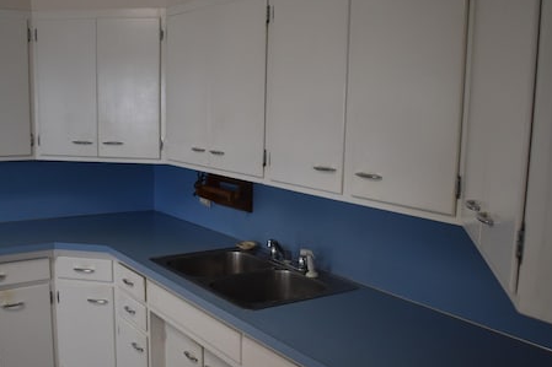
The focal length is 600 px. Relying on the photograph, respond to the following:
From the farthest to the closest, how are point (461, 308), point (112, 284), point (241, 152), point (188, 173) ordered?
point (188, 173), point (112, 284), point (241, 152), point (461, 308)

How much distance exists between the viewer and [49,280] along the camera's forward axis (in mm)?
3126

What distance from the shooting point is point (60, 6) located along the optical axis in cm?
325

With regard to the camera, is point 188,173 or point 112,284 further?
point 188,173

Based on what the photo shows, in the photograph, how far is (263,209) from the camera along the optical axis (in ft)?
9.80

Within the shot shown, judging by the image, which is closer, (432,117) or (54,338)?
(432,117)

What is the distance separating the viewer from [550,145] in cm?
97

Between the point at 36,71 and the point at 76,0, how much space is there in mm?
439

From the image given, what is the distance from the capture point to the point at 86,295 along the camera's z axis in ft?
10.2

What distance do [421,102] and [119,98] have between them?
1.95 metres

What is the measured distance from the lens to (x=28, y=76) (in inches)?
127

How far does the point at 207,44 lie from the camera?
274cm

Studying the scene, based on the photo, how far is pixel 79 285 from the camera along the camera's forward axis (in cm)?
311

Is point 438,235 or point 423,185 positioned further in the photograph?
point 438,235

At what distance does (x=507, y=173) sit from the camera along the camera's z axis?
1161mm

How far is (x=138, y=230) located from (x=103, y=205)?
56 cm

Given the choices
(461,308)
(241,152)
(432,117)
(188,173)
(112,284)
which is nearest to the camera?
(432,117)

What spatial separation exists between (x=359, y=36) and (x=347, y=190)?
501 millimetres

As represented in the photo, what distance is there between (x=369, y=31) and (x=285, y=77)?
18.0 inches

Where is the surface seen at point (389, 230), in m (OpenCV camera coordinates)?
(0.43, 0.18, 2.29)

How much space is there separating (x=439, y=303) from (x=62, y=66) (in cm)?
229

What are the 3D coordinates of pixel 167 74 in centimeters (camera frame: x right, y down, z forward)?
(-55, -56, 309)

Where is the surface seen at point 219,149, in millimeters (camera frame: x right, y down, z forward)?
(-253, -153, 2699)
